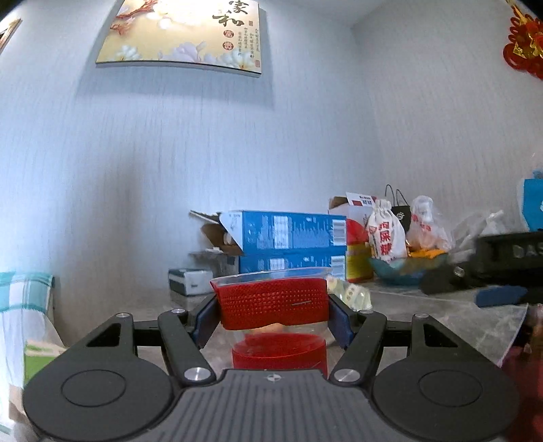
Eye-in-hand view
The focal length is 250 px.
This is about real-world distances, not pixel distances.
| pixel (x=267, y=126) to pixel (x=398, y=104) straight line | 69.0 cm |
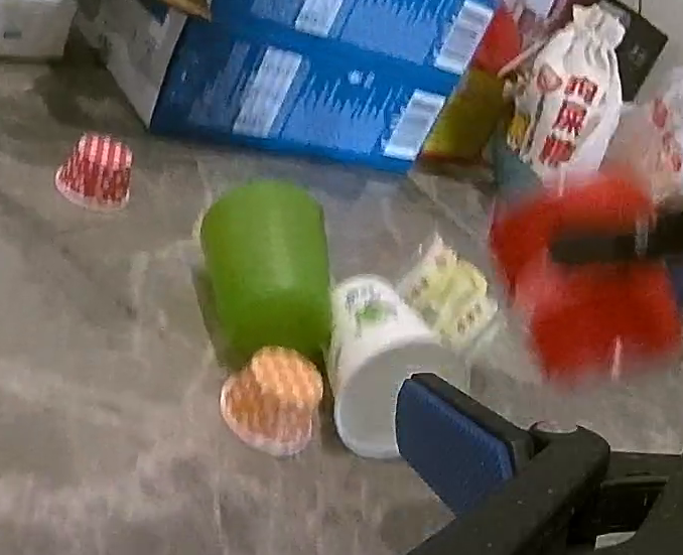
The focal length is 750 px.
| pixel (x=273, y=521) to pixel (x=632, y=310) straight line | 16.8 cm |
